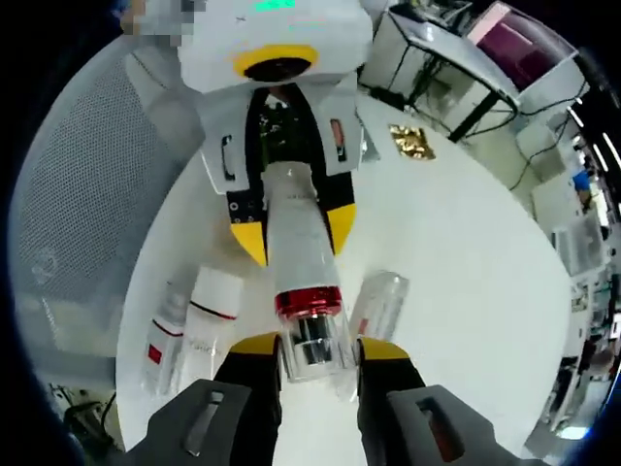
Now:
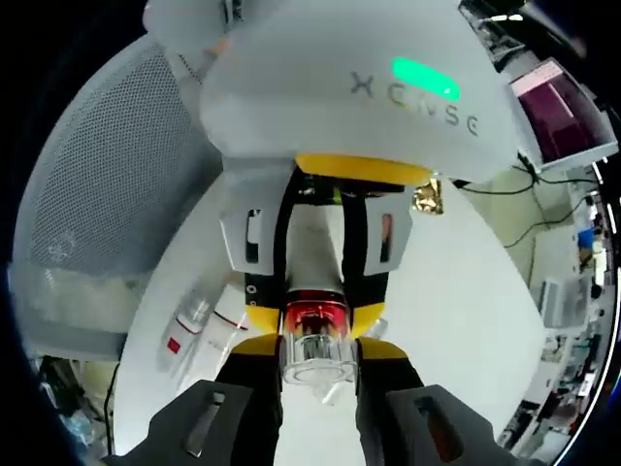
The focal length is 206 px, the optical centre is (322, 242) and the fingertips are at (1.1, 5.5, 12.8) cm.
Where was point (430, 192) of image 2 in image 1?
[414, 139]
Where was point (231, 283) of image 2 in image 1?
[206, 264]
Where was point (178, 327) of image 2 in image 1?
[157, 331]
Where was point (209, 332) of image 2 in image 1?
[189, 330]
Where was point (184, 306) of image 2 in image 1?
[162, 304]
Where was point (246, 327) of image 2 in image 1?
[234, 316]
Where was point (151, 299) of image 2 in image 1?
[132, 307]
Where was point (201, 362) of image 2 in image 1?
[185, 370]
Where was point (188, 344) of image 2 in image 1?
[171, 350]
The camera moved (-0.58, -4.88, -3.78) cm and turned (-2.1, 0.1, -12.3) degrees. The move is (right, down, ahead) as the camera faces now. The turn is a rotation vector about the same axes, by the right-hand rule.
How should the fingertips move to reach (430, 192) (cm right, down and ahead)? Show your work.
In image 1: (414, 139)
Lens distortion: too large to triangulate
Depth by eye ~ 28.5 cm
Right of the camera ~ 16.8 cm
Down from the camera ~ -7.8 cm
Offset = (right, down, depth) - fingertips = (16.8, -7.8, 28.5) - (1.1, 5.5, 12.8) = (15.7, -13.3, 15.7) cm
Between the fingers? no
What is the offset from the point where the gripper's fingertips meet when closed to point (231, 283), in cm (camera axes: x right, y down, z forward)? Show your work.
In image 1: (206, 264)
Lens distortion: too large to triangulate
Depth by eye ~ 18.8 cm
Right of the camera ~ -9.1 cm
Down from the camera ~ 4.1 cm
Offset = (right, down, depth) - fingertips = (-9.1, 4.1, 18.8) - (1.1, 5.5, 12.8) = (-10.2, -1.4, 6.0) cm
Between the fingers? no
